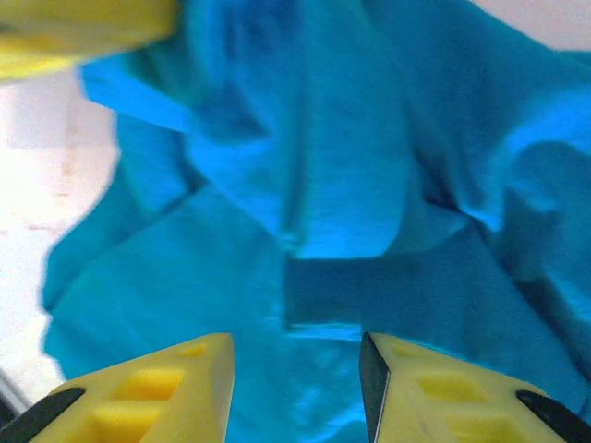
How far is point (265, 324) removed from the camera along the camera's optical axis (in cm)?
15.3

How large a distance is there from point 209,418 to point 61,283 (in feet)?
0.543

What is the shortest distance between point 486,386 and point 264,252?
9.4 cm

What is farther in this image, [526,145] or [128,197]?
[128,197]

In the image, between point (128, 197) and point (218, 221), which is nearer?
point (218, 221)

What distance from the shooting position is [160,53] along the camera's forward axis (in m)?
0.076

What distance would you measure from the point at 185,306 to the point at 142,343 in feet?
0.121

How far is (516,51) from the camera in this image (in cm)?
9.0

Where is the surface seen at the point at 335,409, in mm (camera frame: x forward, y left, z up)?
(141, -16, -74)

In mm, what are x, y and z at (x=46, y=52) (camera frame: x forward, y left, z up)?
(48, 33, 23)

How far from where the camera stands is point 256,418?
16.1cm

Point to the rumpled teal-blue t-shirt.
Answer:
(369,184)

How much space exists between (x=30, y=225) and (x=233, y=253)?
6.42 inches

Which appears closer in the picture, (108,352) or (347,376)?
(347,376)

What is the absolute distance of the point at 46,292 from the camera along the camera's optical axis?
0.201m

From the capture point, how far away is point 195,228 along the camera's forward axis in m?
0.149

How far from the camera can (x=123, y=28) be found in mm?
55

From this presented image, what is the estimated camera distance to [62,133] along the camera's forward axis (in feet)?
0.651
